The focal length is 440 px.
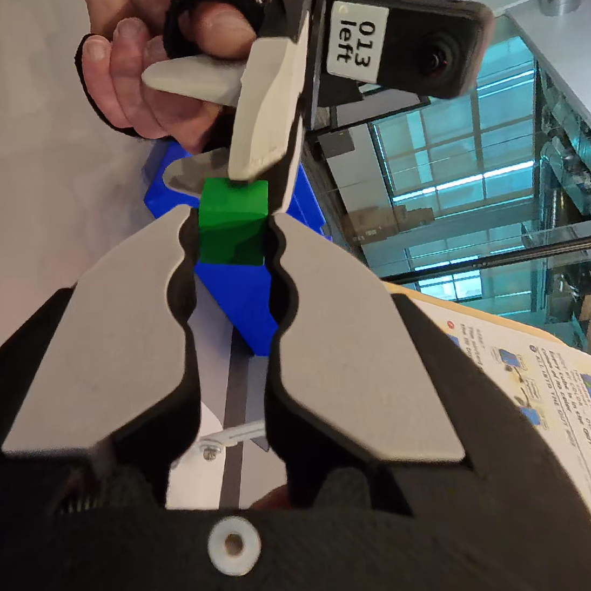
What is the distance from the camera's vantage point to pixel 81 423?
6.6 cm

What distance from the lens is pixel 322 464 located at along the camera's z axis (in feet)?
0.25

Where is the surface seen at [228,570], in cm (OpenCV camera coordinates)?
(-0.9, 3.2, 5.5)

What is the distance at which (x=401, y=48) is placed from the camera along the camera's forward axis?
22.0cm

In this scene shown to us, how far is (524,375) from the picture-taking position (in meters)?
0.36

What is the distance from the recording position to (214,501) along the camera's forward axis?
0.40 metres

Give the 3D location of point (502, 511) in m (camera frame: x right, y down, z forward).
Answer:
(0.026, 0.027, 0.066)

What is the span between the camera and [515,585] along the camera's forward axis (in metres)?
0.06

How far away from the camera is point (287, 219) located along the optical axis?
0.12 metres

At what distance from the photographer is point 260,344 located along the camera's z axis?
0.54 meters

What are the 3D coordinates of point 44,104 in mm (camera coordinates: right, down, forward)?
(-182, -137, 273)

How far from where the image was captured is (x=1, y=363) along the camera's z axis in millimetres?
72
